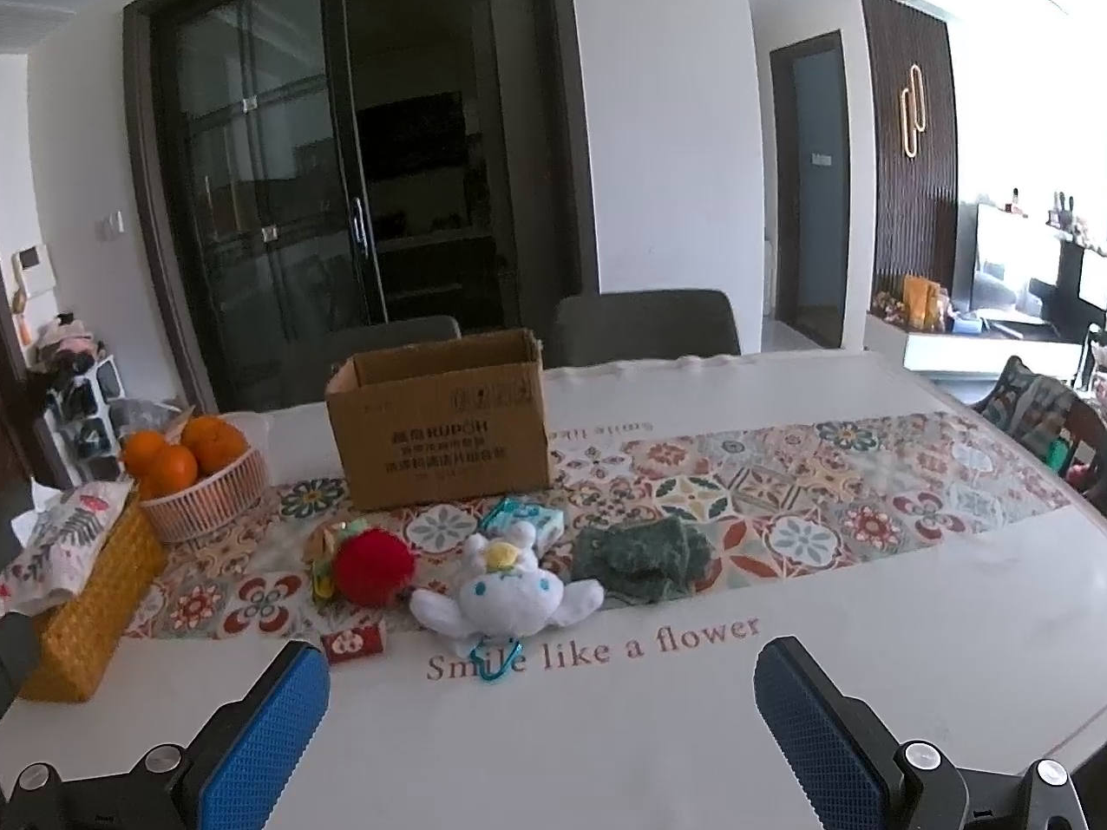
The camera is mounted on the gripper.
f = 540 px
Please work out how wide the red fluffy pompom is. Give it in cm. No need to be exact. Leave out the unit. 7
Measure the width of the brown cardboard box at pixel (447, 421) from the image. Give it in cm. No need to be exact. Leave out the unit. 23
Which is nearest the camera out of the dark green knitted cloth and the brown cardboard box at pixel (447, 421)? dark green knitted cloth
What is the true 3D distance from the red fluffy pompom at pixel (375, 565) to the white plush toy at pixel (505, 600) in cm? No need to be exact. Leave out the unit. 13
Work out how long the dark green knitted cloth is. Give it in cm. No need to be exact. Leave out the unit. 13
